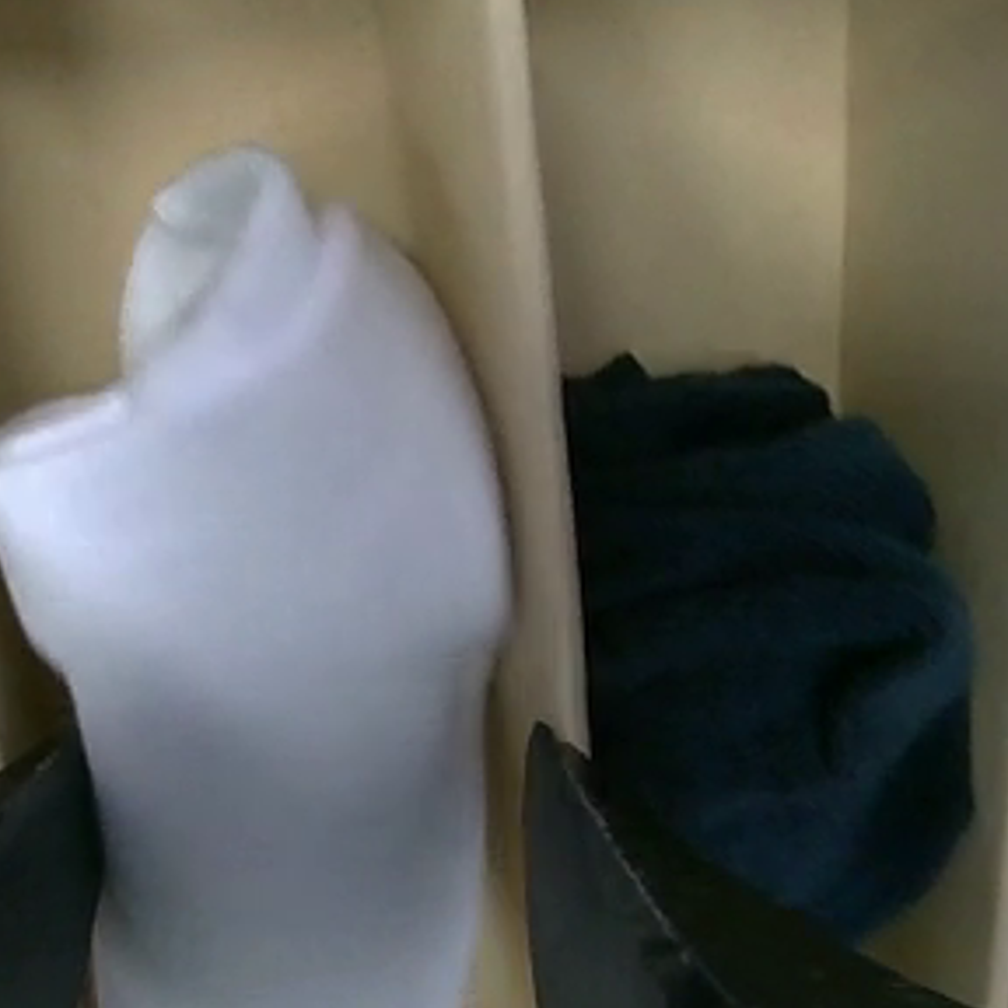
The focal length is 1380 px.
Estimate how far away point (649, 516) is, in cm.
14.1
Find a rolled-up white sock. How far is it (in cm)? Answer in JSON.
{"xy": [246, 540], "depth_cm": 12.3}
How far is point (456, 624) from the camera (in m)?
0.14
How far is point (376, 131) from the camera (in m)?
0.16
